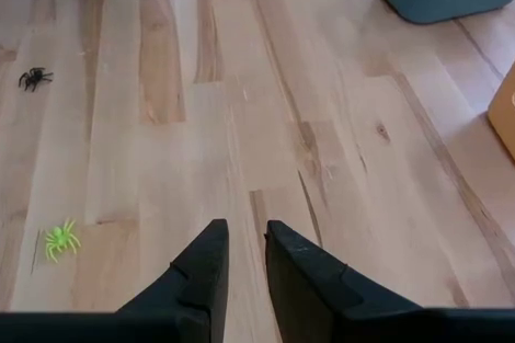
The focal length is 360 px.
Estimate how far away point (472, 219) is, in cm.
26.7
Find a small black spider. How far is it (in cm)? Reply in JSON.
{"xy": [33, 77], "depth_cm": 36.4}
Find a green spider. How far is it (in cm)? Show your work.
Position in the image: (60, 238)
Opposite edges: (46, 248), (73, 235)
Size in pixels = √((73 − 46)² + (248 − 235)²) = 30 px
True size ≈ 2.2 cm
Distance = focal length × true size / size in pixels = 360 × 2.2 / 30 = 26.4 cm
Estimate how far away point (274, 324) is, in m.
0.232
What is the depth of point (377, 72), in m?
0.354
